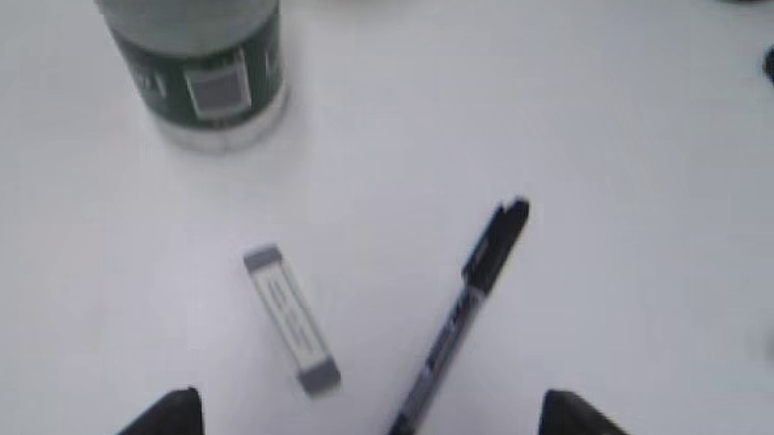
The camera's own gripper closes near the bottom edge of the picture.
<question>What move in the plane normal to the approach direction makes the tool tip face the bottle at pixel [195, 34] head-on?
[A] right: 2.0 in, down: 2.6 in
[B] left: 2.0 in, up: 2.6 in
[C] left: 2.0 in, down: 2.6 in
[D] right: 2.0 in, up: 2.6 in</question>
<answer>B</answer>
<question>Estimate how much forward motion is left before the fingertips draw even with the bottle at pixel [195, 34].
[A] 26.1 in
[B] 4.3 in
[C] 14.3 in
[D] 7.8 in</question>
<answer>B</answer>
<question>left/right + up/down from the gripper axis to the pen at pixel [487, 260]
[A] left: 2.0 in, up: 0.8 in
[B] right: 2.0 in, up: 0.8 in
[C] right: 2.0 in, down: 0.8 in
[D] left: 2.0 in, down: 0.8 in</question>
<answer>C</answer>
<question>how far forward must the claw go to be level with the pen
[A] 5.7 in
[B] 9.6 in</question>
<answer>A</answer>
